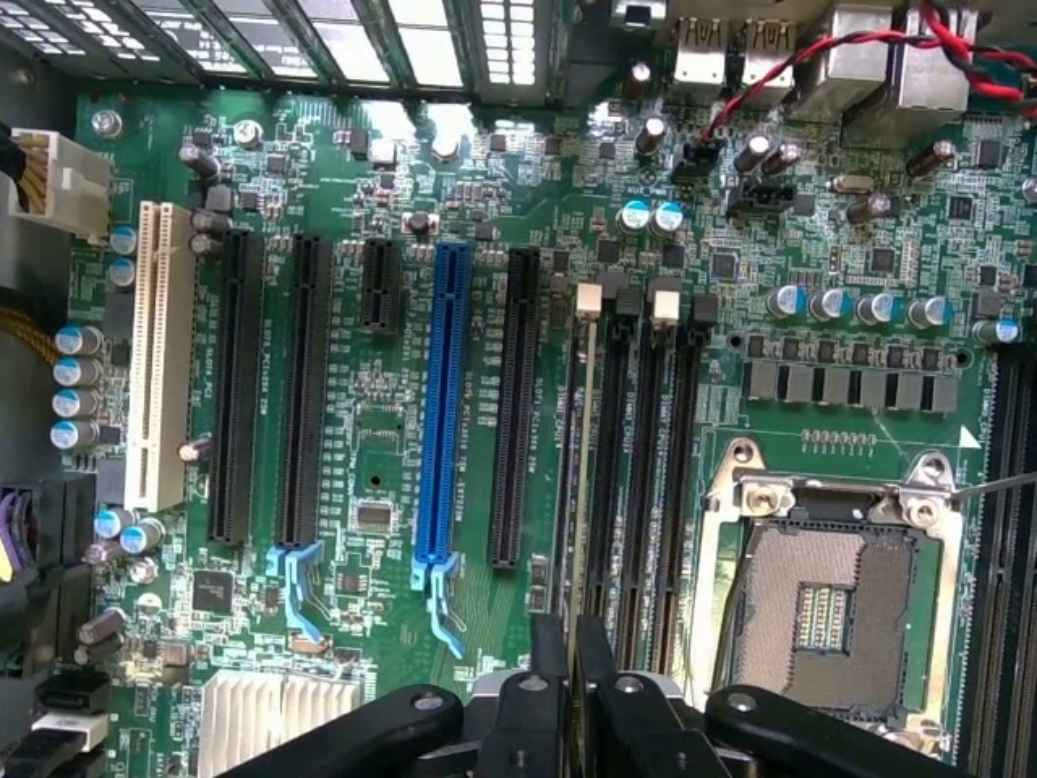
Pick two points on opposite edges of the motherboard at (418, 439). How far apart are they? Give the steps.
Physical span ≈ 27.1 cm
Edges: (55, 429), (987, 457)
Span in the image = √((987 − 55)² + (457 − 429)²) = 932 px
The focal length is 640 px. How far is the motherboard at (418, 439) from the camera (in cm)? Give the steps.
Depth = focal length × physical span ÷ span in the image = 640 × 27.1 ÷ 932 = 18.6 cm
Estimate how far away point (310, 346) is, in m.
0.185
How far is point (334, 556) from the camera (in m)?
0.191
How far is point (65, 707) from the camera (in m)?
0.188
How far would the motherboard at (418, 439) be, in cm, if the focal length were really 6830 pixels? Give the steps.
Depth = focal length × physical span ÷ span in the image = 6830 × 27.1 ÷ 932 = 198.6 cm
